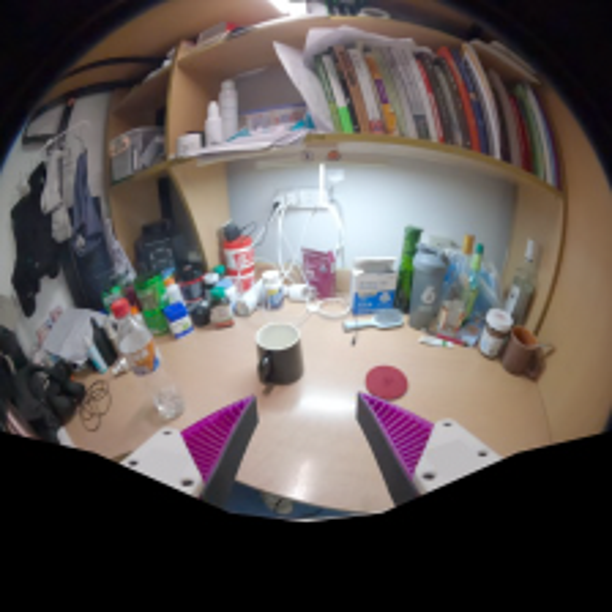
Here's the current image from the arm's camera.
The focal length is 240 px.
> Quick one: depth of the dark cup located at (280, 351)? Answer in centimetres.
It's 43.4 cm away.
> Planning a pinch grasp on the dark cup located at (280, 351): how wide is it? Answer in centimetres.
About 8.5 cm.
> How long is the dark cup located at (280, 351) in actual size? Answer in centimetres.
It measures roughly 12.2 cm.
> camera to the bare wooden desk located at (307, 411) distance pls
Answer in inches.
Roughly 16.7 in from the viewpoint.
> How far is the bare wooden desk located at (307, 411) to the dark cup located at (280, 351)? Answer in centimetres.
Somewhere around 12.8 cm.
